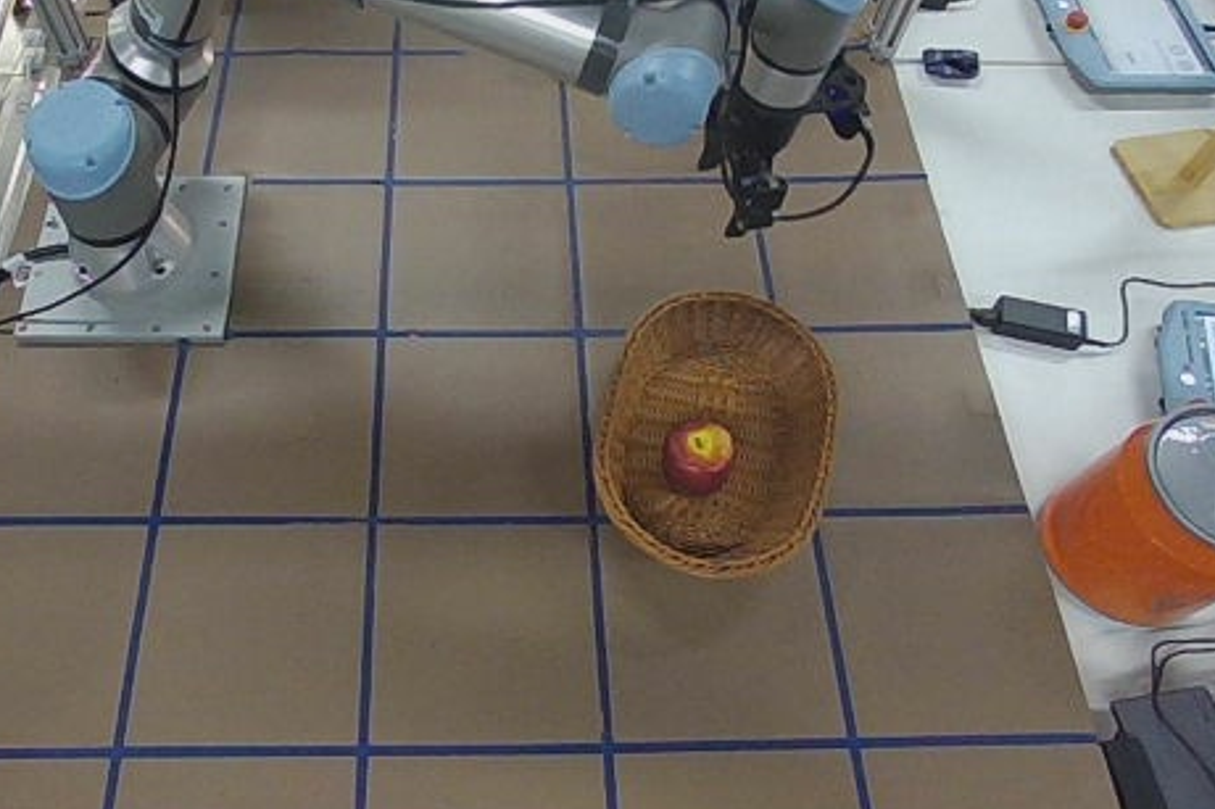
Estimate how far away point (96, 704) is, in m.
0.969
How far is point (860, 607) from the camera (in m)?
1.010
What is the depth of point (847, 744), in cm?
94.7
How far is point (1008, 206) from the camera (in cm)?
137.2
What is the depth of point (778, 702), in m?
0.967
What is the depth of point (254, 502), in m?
1.079
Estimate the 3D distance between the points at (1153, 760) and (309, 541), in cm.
86.1
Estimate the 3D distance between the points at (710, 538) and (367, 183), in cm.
64.4
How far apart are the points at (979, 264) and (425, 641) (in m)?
0.908
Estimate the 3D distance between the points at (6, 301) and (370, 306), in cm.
45.0
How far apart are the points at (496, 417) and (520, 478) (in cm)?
8.1
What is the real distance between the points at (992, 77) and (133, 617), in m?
1.440
